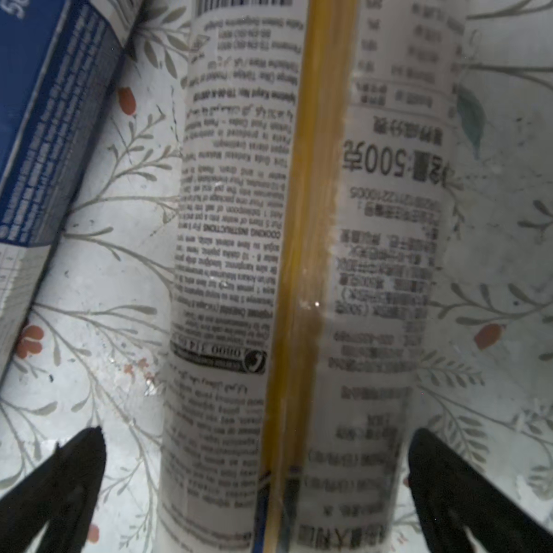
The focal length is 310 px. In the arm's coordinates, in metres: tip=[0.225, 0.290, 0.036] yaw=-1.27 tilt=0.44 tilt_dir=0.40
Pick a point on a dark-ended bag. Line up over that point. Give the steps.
Dark-ended bag: pixel (237, 215)
Going straight down, the gripper lands at: (253, 446)
Gap right in the picture ≈ -0.005 m
Gap up in the picture ≈ 0.064 m
Picture right, in the arm's axes = (cos(yaw), sin(yaw)) = (cos(-1.27), sin(-1.27)) = (0.296, -0.955)
Picture up, in the arm's axes = (-sin(yaw), cos(yaw)) = (0.955, 0.296)
Move = gap right × picture right + gap up × picture up = -0.005 × (0.296, -0.955) + 0.064 × (0.955, 0.296) = (0.060, 0.024) m
New position = tip + move = (0.225, 0.290) + (0.060, 0.024) = (0.285, 0.314) m
Distance to move = √(0.060² + 0.024²) = 0.065 m
Lined up before moving (within 0.02 m)? 0.065 ≥ 0.02, so no
